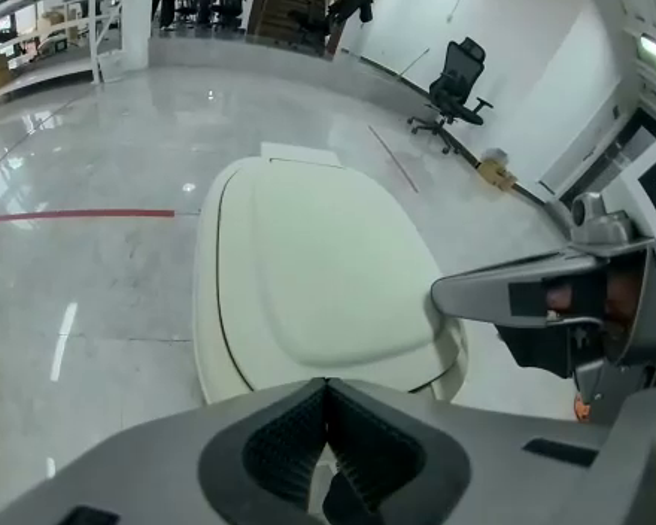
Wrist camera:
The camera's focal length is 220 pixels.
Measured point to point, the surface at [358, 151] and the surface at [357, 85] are 1.62 m apart.
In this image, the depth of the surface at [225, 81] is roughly 1.52 m.
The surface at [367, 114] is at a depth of 1.93 m.
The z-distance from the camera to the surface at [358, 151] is 1.28 m.
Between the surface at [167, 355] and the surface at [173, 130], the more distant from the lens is the surface at [173, 130].
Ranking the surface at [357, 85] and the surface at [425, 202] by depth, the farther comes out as the surface at [357, 85].
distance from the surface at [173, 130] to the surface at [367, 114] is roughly 1.72 m
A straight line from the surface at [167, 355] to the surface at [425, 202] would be 1.29 m long.
